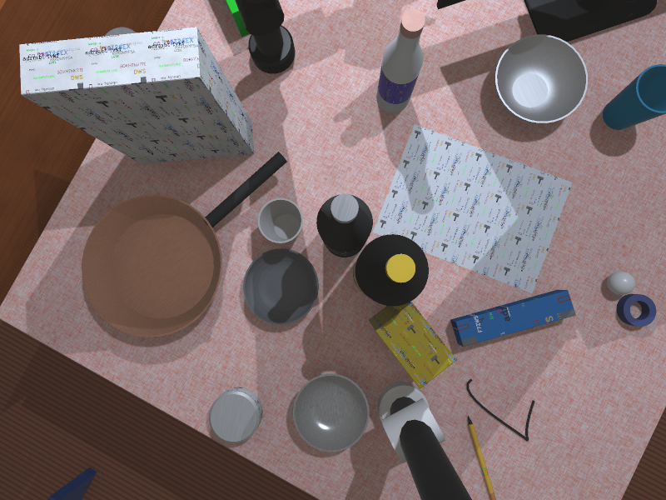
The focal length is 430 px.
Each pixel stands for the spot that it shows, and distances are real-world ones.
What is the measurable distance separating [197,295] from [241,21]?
48.6 centimetres

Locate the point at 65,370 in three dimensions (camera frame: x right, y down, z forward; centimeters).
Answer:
(-95.4, 42.9, 153.3)

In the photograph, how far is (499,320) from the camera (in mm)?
711

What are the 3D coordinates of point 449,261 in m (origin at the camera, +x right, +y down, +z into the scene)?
(0.204, 0.020, 0.756)

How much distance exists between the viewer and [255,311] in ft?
2.40

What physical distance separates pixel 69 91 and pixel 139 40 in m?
0.10

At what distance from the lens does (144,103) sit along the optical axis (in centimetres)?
54.0

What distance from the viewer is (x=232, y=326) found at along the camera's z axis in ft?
2.49

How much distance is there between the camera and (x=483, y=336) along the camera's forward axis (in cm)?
70.9

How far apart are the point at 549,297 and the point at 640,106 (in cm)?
32.6

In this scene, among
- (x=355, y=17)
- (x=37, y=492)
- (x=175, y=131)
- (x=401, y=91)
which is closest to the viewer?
(x=175, y=131)

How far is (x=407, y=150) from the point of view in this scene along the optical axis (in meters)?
0.77

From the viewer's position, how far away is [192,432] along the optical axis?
4.942ft

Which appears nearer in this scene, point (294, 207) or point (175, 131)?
point (175, 131)

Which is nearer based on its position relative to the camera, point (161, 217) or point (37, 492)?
point (161, 217)

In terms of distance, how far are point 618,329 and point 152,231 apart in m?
0.83

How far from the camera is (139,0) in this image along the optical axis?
2.473 ft
